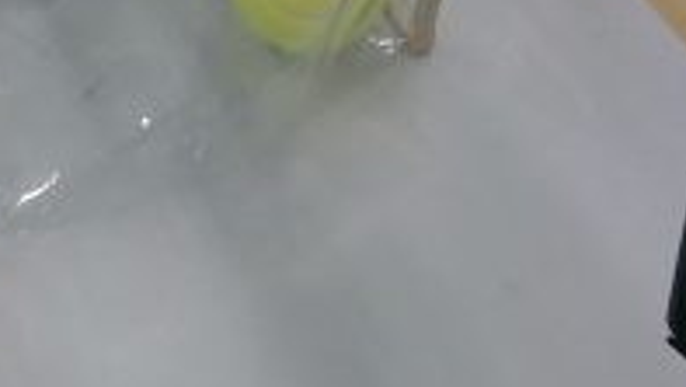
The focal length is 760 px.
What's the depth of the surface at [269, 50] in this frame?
0.344 meters
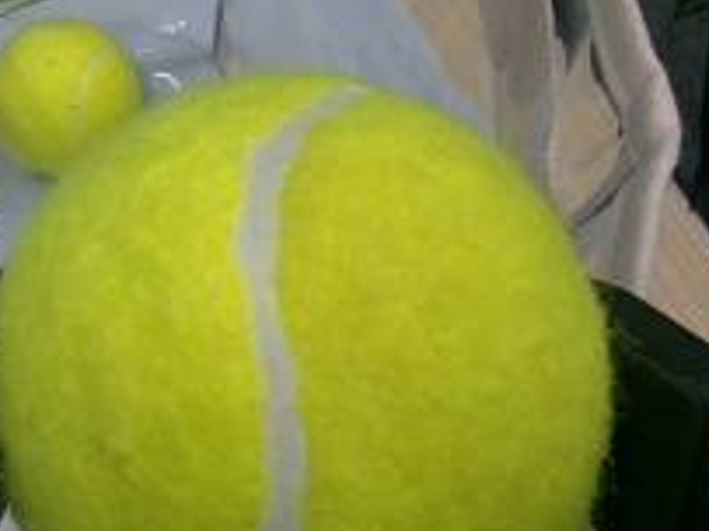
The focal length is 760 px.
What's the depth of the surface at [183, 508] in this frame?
0.058 meters
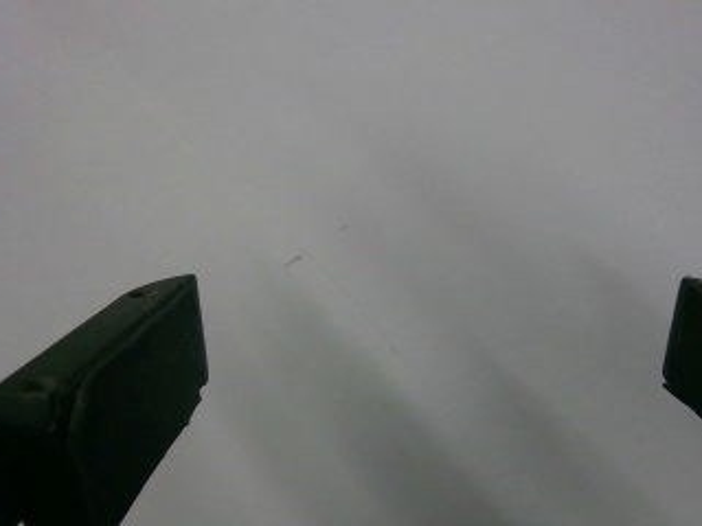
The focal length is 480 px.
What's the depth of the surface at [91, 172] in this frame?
0.179 meters
